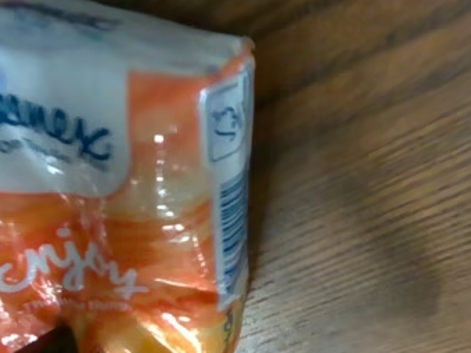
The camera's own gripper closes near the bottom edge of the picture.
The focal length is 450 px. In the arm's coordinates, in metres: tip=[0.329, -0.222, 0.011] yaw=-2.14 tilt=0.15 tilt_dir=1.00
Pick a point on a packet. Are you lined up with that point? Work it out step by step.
Packet: pixel (65, 104)
Going straight down, the gripper lands at: (288, 296)
Error right in the image ≈ -0.029 m
Error up in the image ≈ 0.055 m
Image right, in the arm's axes = (cos(yaw), sin(yaw)) = (cos(-2.14), sin(-2.14)) = (-0.539, -0.842)
Image up, in the arm's axes = (-sin(yaw), cos(yaw)) = (0.842, -0.539)
Move = error right · image right + error up · image up = -0.029 · (-0.539, -0.842) + 0.055 · (0.842, -0.539) = (0.062, -0.005) m
Goal = tip + move = (0.329, -0.222) + (0.062, -0.005) = (0.391, -0.227) m
Distance to move = √(0.062² + (-0.005)²) = 0.062 m
Lined up (within 0.02 m)? 0.062 ≥ 0.02, so no
